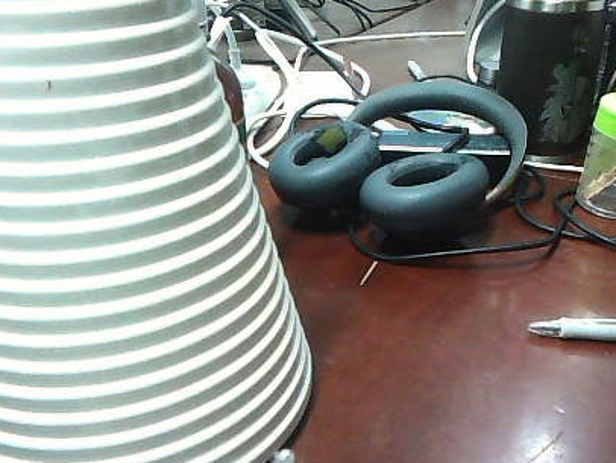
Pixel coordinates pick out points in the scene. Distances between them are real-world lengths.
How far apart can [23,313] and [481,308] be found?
0.250 m

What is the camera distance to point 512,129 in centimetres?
54.5

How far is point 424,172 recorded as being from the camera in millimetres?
476

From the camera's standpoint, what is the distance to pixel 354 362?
14.13 inches

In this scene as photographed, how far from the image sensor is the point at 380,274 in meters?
0.436

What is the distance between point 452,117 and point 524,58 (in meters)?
0.083

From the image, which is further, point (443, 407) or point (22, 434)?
point (443, 407)

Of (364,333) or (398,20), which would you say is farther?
(398,20)

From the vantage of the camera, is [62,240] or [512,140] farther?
[512,140]

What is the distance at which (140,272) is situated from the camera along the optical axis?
0.254 metres

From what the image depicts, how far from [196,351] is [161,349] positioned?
0.048 ft

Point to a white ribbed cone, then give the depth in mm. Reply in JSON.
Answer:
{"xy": [91, 199], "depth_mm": 241}

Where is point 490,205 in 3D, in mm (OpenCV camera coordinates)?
(138, -20, 512)

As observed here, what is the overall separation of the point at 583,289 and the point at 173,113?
0.909ft

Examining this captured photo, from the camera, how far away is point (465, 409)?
1.057 ft

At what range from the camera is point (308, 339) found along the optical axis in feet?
1.245

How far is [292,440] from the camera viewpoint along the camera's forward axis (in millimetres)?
310

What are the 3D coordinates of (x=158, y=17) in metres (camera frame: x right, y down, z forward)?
(-0.053, -0.076, 0.249)
